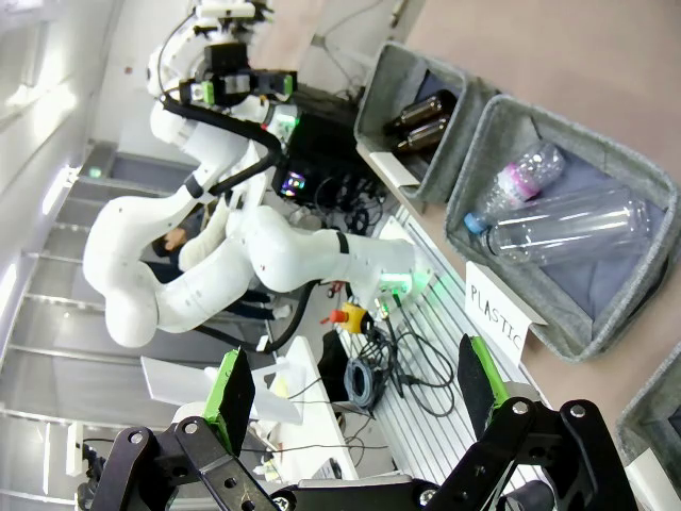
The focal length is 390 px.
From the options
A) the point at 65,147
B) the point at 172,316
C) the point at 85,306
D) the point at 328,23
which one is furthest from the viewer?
the point at 65,147

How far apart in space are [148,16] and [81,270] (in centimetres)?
354.2

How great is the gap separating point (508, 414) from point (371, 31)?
1.853 meters

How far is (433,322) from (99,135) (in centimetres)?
567.9

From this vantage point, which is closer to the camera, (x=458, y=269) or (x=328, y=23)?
(x=458, y=269)

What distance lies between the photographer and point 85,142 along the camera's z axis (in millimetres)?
4315

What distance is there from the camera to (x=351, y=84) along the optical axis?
84.01 inches

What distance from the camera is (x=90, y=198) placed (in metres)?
3.740

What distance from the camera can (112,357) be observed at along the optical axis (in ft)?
8.399

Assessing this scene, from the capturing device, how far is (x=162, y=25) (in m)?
4.165

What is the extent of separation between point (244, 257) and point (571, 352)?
0.597 metres

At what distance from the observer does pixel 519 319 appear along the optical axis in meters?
0.418

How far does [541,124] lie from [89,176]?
16.342ft

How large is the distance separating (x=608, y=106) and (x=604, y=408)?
0.383m

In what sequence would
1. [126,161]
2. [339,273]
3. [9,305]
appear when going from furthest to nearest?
[126,161] > [9,305] > [339,273]

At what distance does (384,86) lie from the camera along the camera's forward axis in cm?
74.3

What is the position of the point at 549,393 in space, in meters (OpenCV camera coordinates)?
(0.275, 0.171, 0.440)

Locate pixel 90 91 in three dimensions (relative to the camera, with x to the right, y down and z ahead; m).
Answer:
(-3.131, -2.158, 3.841)

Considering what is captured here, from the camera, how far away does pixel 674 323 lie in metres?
0.308

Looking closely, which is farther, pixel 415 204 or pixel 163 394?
pixel 163 394

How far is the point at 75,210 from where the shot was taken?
3476mm

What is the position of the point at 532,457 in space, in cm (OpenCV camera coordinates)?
(5.2, 5.3, 8.7)

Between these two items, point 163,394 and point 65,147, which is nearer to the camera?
point 163,394
